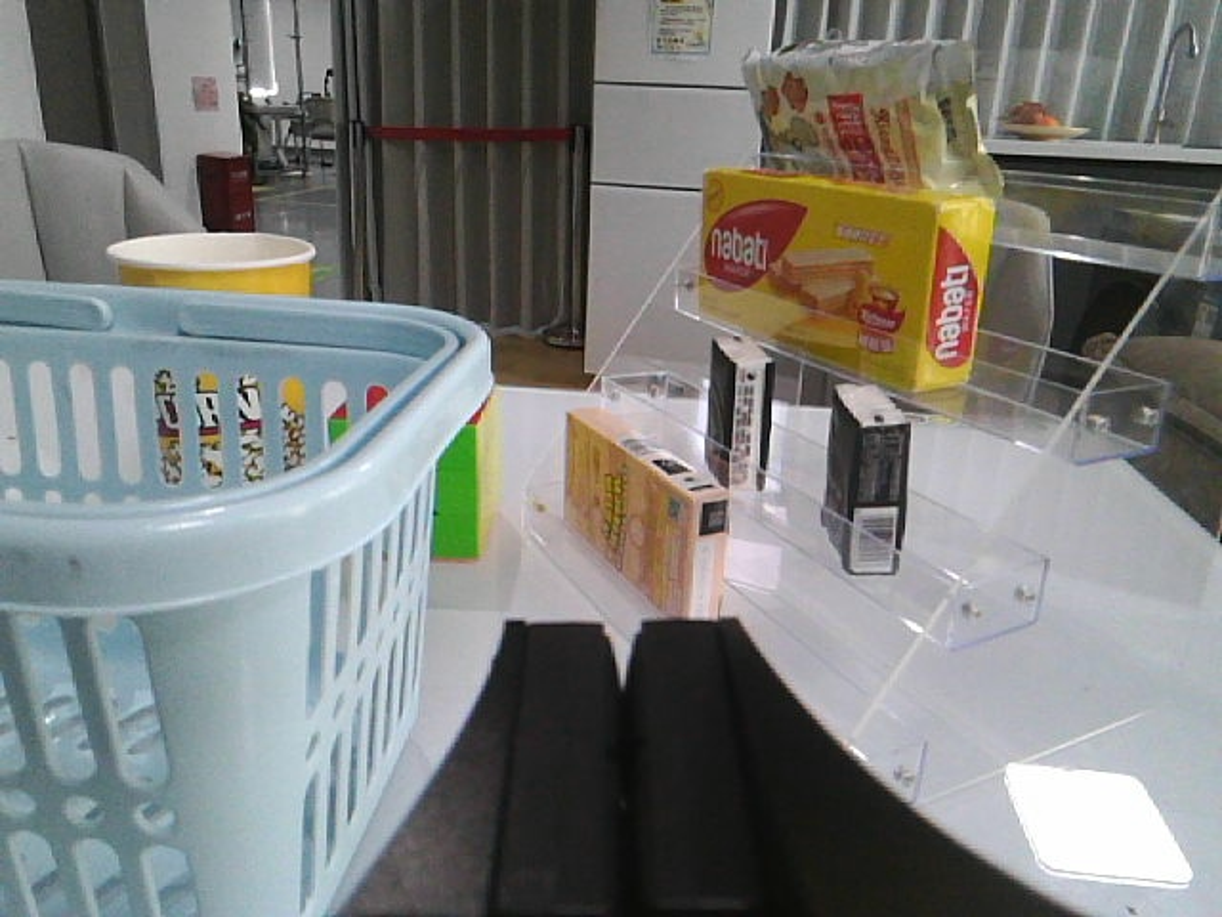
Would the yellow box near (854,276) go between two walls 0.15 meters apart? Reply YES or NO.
YES

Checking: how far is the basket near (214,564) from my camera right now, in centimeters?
20.5

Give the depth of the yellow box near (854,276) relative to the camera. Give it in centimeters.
47.7

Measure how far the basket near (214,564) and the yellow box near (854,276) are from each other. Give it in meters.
0.360

